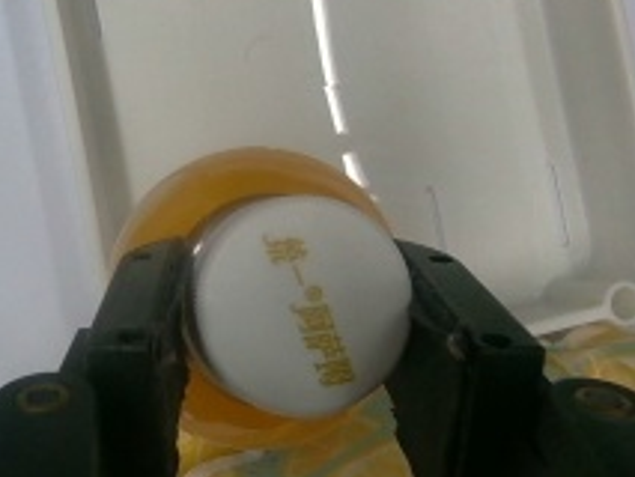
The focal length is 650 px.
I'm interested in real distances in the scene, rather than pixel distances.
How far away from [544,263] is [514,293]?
18 mm

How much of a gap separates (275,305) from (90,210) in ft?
0.458

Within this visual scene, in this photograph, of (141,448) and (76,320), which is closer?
(141,448)

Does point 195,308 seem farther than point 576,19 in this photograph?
No

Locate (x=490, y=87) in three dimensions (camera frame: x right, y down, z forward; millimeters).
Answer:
(70, -62, 285)

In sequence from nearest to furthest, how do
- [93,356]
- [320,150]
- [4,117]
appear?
[93,356] < [4,117] < [320,150]

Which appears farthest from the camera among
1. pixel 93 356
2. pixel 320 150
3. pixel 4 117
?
pixel 320 150

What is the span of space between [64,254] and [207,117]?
7.7 cm

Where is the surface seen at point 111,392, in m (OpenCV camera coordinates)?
(-0.024, 0.018, 0.072)

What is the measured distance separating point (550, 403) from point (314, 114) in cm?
20.3

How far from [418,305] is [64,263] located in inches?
7.03

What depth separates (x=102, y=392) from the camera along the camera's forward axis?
72 millimetres

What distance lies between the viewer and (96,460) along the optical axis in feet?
0.192

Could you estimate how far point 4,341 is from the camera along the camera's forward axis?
229mm

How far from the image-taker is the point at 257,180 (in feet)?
0.406

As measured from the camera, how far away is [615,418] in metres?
0.072

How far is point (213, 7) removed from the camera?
0.256 meters

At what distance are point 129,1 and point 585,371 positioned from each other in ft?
0.699

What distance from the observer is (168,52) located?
25.0 cm

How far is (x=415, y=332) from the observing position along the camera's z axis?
0.094m

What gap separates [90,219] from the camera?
0.211 meters

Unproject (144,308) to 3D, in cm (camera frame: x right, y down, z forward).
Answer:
(-2.2, 0.9, 8.1)
